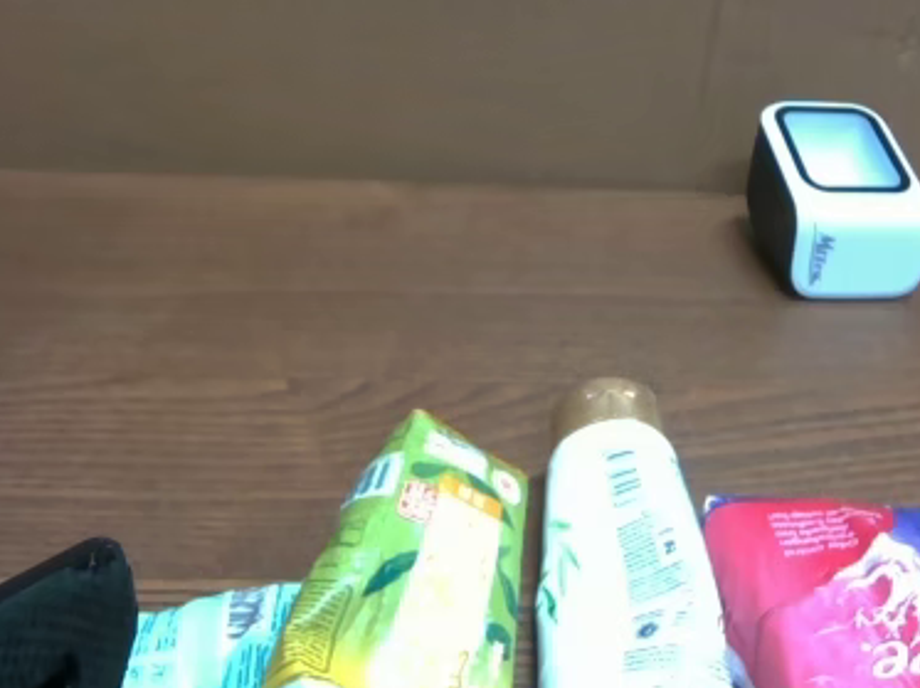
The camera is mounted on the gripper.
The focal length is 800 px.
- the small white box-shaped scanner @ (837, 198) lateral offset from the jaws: Right 178 millimeters.
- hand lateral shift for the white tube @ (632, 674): Right 27 millimeters.
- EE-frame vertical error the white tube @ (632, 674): Down 124 millimeters.
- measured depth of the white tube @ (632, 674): 229 millimeters.
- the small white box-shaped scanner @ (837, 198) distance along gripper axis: 388 millimeters.
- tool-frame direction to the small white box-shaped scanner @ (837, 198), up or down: Down.
